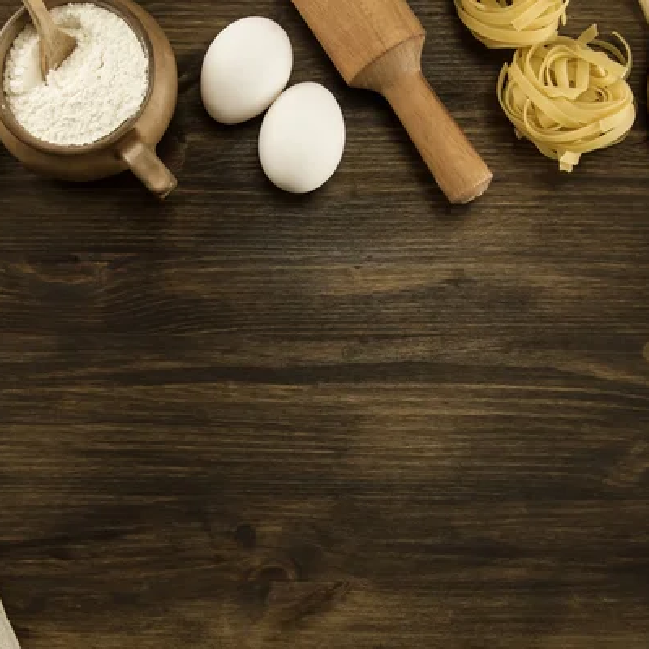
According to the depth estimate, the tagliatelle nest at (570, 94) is 29.7 inches from the camera.
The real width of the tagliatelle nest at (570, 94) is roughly 2.6 inches.
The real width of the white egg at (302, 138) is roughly 1.7 inches.
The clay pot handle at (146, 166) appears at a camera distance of 28.8 inches.
